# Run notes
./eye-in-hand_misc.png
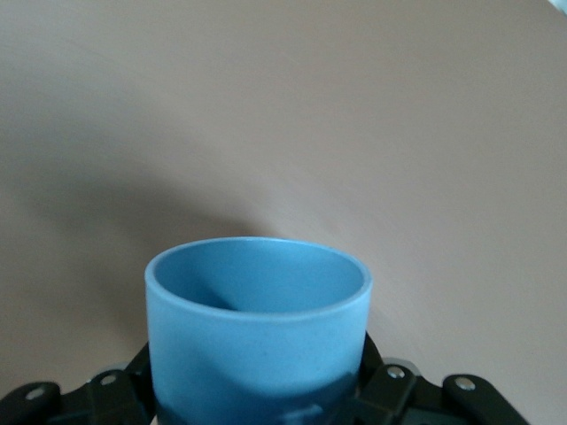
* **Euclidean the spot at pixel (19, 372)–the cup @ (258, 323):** 194 millimeters.
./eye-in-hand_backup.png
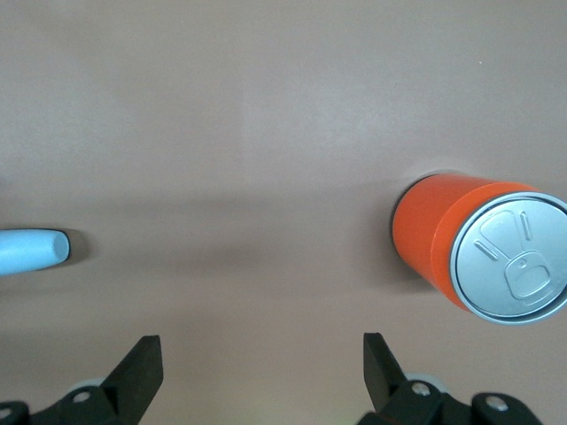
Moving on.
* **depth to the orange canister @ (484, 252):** 405 millimeters.
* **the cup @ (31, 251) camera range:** 545 millimeters.
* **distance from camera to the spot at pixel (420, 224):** 488 millimeters.
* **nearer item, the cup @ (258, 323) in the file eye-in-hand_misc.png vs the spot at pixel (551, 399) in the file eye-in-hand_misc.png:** The cup @ (258, 323) in the file eye-in-hand_misc.png.
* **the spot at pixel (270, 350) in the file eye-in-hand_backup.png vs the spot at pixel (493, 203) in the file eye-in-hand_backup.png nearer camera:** The spot at pixel (493, 203) in the file eye-in-hand_backup.png.
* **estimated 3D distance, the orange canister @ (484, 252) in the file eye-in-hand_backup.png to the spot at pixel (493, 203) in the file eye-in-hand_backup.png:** 60 millimeters.
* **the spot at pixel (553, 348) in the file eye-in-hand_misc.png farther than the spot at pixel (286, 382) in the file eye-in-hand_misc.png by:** 164 millimeters.
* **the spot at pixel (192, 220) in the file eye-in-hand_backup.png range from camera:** 608 millimeters.
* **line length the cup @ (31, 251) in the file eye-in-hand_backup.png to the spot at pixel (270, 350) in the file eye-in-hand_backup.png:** 443 millimeters.
